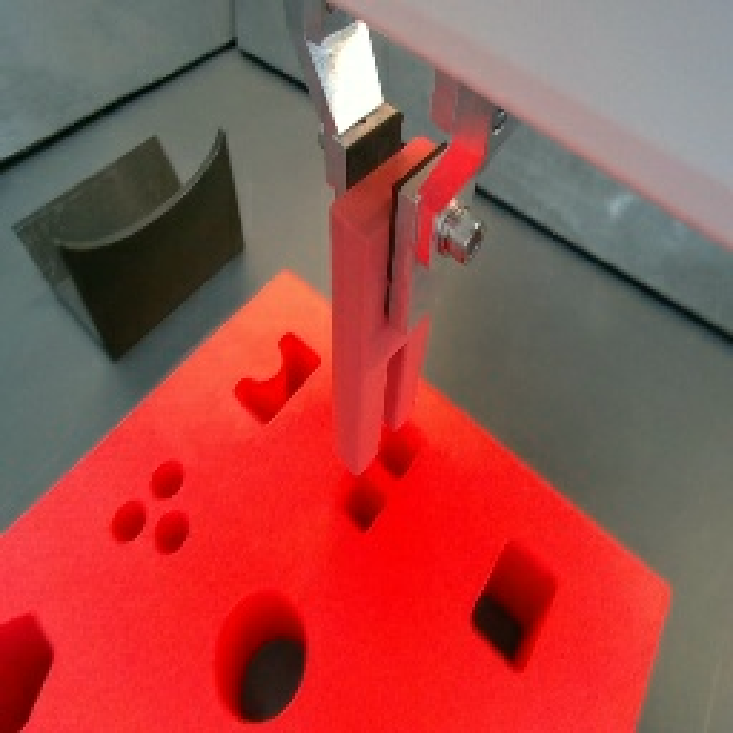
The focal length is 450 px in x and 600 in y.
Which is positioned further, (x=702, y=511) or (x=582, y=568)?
(x=702, y=511)

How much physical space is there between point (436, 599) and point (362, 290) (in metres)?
0.105

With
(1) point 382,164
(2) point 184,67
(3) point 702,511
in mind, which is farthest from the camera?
(2) point 184,67

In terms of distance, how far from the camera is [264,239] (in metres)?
0.363

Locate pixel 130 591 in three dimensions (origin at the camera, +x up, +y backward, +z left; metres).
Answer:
(-0.067, -0.179, 0.092)

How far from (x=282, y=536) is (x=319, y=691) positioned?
0.048m

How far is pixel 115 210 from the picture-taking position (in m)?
0.348

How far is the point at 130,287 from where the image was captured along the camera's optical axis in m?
0.289

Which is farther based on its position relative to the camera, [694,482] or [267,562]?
[694,482]

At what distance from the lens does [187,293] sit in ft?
1.081

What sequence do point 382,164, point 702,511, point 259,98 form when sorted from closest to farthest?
point 382,164 < point 702,511 < point 259,98

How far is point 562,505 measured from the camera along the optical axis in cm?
19.9

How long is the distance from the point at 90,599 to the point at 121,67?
0.437 metres

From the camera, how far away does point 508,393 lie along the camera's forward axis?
0.291 metres

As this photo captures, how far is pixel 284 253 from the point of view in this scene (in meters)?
0.355

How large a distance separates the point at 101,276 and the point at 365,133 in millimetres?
213

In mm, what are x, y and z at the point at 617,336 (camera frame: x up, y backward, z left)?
(18, -316, -184)

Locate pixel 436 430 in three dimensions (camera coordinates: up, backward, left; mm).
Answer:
(-22, -217, -38)

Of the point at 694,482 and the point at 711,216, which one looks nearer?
the point at 711,216

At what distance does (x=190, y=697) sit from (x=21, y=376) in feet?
0.749

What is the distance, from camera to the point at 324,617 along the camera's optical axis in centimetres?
17.5

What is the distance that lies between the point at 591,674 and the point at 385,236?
145 mm

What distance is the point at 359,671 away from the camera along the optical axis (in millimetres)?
166
